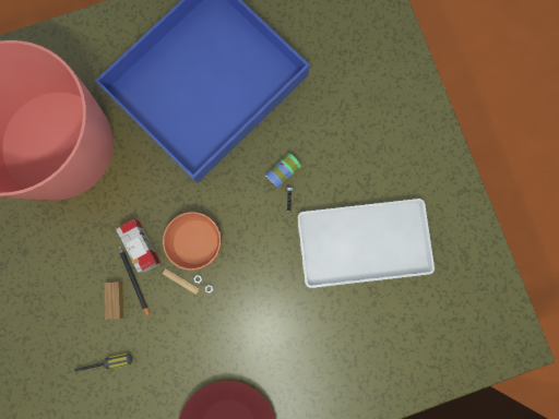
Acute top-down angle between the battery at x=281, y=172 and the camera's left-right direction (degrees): 43
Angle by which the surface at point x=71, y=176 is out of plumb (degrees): 5
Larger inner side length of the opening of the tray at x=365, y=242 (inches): 9
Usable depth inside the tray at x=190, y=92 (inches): 2
